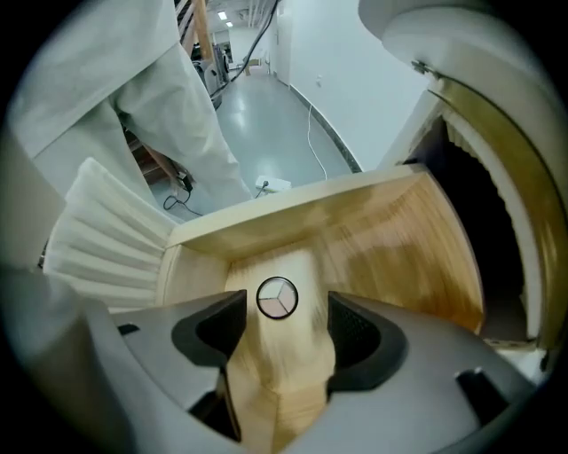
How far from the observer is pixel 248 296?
6.29 inches

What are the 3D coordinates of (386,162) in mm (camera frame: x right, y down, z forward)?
(137, -89, 151)

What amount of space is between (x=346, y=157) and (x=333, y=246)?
3.597ft

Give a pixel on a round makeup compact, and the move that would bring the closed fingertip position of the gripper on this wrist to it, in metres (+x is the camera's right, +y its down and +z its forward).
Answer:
(278, 297), offset (-0.004, 0.034, 0.049)

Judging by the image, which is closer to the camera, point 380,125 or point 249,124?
point 380,125

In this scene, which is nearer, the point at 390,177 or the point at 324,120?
the point at 390,177

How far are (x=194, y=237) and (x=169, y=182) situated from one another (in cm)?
143.0

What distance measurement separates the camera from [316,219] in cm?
13.7

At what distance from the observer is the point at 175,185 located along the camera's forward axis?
37.61 inches

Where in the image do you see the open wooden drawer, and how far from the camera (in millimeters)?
[400,249], 174 millimeters

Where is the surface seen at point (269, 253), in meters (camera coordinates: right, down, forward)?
(-0.025, 0.036, 0.181)

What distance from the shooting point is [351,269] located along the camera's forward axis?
169 millimetres

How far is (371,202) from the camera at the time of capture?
0.146 m

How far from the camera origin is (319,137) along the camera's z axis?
111.1 cm

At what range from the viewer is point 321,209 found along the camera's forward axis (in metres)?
0.117

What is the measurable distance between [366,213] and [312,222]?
101mm

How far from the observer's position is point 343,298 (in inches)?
2.91

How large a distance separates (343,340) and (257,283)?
0.411ft

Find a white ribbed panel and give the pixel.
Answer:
(106, 239)

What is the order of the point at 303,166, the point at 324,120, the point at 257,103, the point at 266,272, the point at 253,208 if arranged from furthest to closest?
the point at 257,103
the point at 324,120
the point at 303,166
the point at 266,272
the point at 253,208
